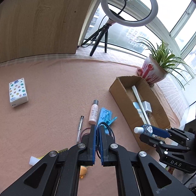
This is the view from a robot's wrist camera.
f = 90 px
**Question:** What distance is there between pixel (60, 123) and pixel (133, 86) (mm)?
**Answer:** 334 mm

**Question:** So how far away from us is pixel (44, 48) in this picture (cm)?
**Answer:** 32.3 cm

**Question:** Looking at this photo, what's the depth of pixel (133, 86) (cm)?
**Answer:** 39.5 cm

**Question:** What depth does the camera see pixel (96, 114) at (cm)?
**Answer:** 25.4 cm

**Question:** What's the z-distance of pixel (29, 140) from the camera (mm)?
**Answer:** 161 mm

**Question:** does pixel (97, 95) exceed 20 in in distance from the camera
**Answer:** no

